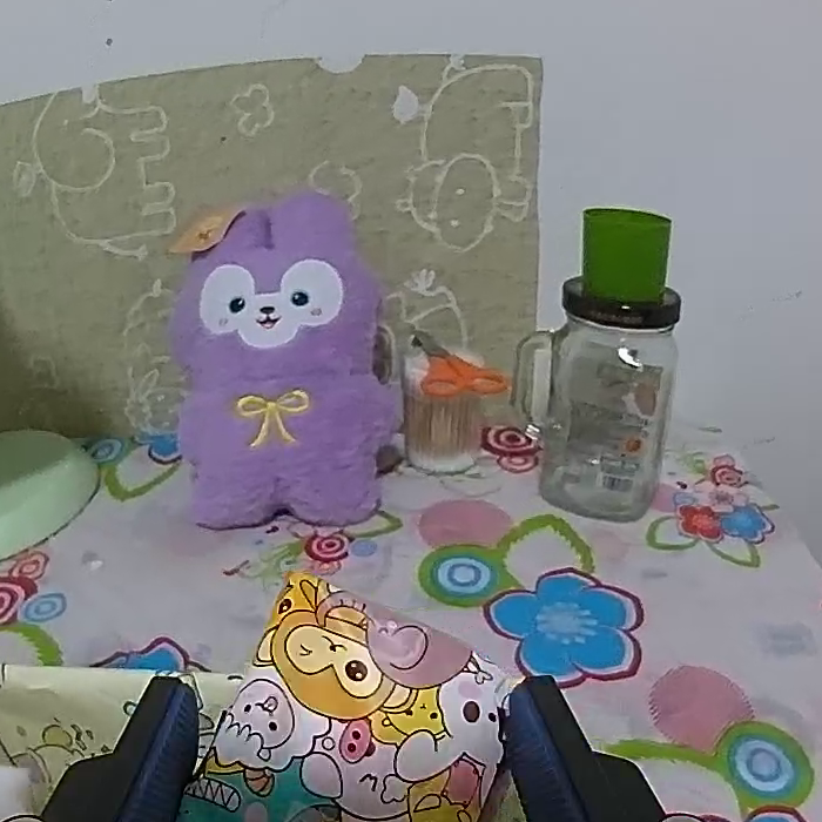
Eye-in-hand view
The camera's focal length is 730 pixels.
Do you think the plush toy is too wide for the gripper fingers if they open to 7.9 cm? Yes.
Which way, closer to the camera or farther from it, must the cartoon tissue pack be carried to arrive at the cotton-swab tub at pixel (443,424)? Farther.
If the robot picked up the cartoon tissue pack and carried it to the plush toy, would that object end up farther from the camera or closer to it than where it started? Farther.
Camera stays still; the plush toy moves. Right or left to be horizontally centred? Right.
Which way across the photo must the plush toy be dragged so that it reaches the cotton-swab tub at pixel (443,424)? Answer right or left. Right.
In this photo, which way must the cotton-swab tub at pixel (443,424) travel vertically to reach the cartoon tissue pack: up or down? Down.
